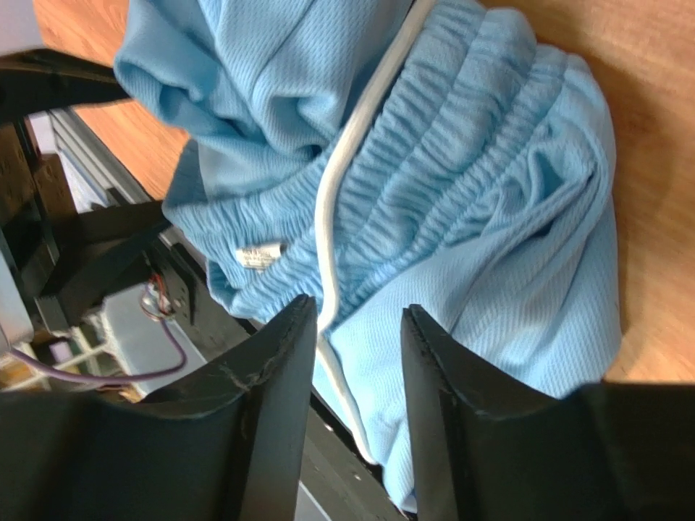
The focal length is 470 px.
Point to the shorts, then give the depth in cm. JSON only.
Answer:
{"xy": [464, 216], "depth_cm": 16.1}

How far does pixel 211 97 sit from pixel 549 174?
0.13 meters

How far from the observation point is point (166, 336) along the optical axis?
624 millimetres

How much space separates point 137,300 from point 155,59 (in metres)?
0.57

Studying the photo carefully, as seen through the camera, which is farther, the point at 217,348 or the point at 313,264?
the point at 217,348

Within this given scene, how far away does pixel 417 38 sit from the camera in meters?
0.14

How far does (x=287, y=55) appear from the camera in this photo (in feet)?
0.47

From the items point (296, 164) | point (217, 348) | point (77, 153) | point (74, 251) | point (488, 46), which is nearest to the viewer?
point (488, 46)

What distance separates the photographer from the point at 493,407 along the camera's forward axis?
0.225 feet

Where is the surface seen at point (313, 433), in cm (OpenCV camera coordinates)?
(-2.8, 14.7, 39.7)

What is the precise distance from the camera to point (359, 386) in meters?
0.20

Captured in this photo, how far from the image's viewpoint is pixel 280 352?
10.2cm

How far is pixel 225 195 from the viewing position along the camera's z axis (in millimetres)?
227

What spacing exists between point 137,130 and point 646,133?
43.0 cm

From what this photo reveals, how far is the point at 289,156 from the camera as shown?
0.569 feet

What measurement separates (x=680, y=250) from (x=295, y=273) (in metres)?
0.14

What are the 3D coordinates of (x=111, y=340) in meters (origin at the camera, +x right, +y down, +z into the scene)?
(-0.486, 0.165, 0.965)

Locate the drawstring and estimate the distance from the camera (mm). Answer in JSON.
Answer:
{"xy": [324, 231], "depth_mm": 170}

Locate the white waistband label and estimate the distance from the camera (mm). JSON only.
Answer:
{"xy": [257, 255], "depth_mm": 214}

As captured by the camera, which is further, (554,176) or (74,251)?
(74,251)
